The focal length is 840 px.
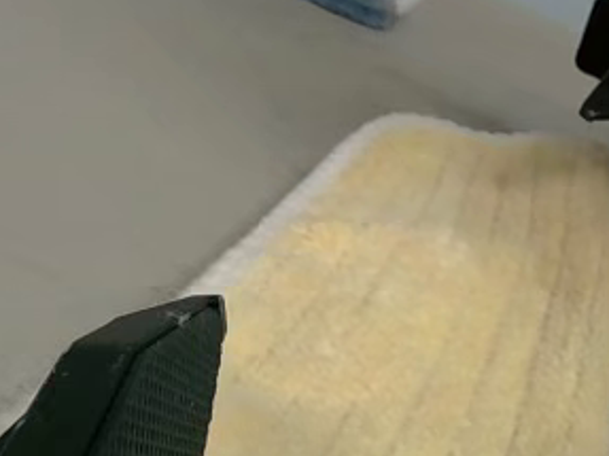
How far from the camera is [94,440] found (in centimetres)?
6.8

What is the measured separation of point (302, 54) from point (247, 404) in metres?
0.260

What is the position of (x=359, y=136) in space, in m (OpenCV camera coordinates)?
(0.023, -0.037, 0.340)

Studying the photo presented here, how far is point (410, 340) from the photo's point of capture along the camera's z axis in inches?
9.24

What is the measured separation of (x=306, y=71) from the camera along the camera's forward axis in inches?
15.75

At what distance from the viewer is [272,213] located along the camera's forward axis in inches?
10.63

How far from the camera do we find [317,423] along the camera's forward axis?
0.638ft

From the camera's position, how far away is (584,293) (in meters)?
0.281

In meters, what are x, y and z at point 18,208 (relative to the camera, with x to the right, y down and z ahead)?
(-0.077, -0.005, 0.236)

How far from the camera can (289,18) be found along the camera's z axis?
46.0 centimetres

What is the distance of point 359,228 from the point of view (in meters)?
0.276

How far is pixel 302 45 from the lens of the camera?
42.8cm

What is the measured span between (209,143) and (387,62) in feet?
0.587

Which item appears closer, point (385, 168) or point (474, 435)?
point (474, 435)

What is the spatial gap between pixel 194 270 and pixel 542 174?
0.581ft

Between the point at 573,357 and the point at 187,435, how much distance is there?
18.6 centimetres

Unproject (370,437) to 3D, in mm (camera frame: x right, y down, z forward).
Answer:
(16, 50, 197)

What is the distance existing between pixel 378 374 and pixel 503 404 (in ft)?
0.121

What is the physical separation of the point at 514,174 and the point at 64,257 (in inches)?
7.65

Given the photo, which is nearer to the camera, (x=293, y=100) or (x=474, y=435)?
(x=474, y=435)
